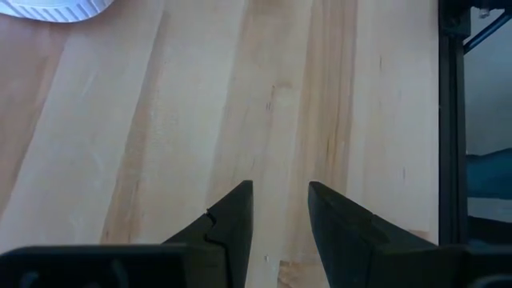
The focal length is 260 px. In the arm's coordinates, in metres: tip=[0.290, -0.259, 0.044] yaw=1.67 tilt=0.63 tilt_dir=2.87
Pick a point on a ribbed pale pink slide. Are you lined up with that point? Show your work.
Ribbed pale pink slide: pixel (33, 12)
Where the gripper would land if lowered vertically: (256, 196)
Error right in the image ≈ -0.123 m
Error up in the image ≈ 0.093 m
Image right, in the arm's axes = (cos(yaw), sin(yaw)) = (cos(1.67), sin(1.67)) = (-0.099, 0.995)
Image up, in the arm's axes = (-sin(yaw), cos(yaw)) = (-0.995, -0.099)
Move = error right × image right + error up × image up = -0.123 × (-0.099, 0.995) + 0.093 × (-0.995, -0.099) = (-0.080, -0.132) m
Goal = tip + move = (0.290, -0.259) + (-0.080, -0.132) = (0.210, -0.391) m
Distance to move = √((-0.080)² + (-0.132)²) = 0.154 m
Lined up (within 0.02 m)? 0.154 ≥ 0.02, so no
